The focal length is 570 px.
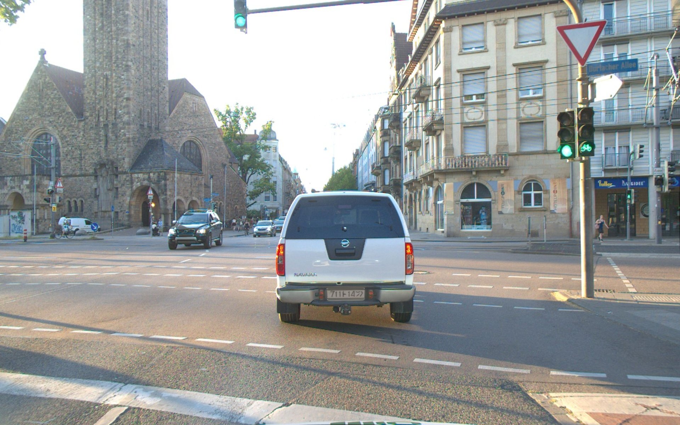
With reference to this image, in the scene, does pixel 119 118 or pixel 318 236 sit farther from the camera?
pixel 119 118

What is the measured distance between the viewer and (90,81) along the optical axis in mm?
69204

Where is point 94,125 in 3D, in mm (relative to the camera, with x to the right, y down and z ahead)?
(-30241, -9646, 68874)

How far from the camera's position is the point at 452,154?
41628 mm

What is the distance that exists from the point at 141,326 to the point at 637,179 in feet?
122

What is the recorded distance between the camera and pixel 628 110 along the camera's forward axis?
3748 cm

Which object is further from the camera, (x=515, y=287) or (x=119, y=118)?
(x=119, y=118)

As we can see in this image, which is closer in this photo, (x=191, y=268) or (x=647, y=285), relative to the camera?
(x=647, y=285)

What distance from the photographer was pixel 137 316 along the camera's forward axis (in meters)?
8.56

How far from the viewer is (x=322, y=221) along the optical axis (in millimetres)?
7505

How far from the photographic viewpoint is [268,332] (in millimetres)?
7293

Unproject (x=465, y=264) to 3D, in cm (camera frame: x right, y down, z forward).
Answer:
(331, 147, 1582)

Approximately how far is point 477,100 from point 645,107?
10898mm

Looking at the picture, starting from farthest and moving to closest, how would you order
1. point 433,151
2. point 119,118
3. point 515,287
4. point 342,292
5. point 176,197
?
1. point 119,118
2. point 176,197
3. point 433,151
4. point 515,287
5. point 342,292

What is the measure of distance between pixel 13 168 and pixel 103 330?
78102mm

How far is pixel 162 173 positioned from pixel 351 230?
203 ft

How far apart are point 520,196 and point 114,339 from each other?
36198mm

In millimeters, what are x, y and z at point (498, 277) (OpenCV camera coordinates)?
(3481, 1473, 12988)

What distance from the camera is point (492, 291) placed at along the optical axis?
10.9m

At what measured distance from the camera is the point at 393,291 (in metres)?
6.83

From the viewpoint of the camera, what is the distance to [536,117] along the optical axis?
3946 centimetres

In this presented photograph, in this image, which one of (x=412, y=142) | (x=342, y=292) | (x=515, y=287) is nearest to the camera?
(x=342, y=292)

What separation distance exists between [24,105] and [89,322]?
76662 mm
